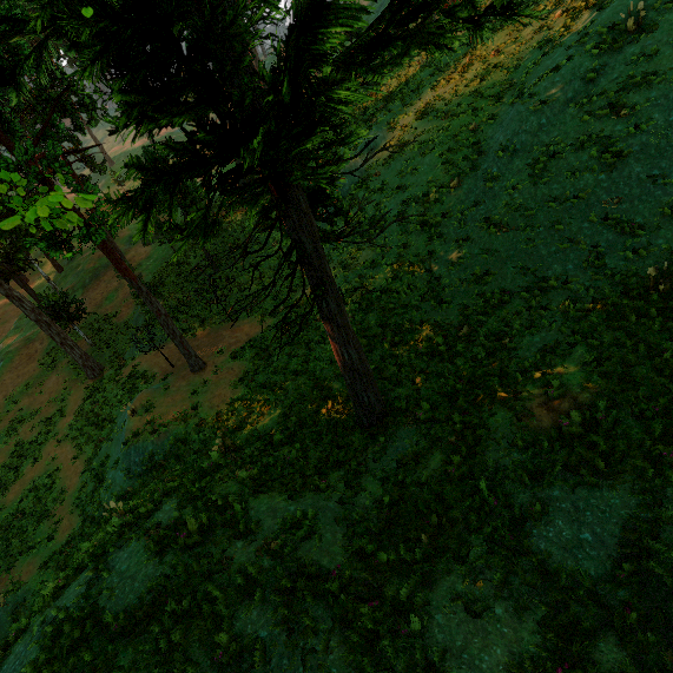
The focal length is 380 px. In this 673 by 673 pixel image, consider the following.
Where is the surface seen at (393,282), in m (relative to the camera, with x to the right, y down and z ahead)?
(2.43, -2.32, 16.50)

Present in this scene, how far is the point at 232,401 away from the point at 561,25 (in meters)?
21.6

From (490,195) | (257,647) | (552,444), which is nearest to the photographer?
(257,647)

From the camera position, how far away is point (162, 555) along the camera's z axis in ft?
25.6

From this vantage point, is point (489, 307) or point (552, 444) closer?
point (552, 444)

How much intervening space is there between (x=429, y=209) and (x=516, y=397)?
1025 centimetres

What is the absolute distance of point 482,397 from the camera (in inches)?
416

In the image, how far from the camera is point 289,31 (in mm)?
4841

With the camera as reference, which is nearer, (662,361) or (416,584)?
(416,584)

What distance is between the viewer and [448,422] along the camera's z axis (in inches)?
415

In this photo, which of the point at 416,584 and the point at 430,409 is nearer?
the point at 416,584

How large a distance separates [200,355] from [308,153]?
17939mm

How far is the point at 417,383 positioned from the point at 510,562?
21.3ft

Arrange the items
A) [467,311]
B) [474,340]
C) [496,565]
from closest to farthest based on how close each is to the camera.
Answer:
[496,565] < [474,340] < [467,311]

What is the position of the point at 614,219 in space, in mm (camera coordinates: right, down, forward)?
(8204, -3423, 11508)

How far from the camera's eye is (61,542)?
56.7ft

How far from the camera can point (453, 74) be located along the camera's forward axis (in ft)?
68.7

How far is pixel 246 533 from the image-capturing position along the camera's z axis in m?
7.83

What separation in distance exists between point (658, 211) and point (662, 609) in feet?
33.3

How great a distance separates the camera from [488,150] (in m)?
16.4

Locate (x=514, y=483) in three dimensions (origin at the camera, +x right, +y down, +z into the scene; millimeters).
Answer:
(3756, 3133, 8014)

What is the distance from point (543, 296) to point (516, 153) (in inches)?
258

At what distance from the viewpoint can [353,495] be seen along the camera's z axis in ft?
29.8
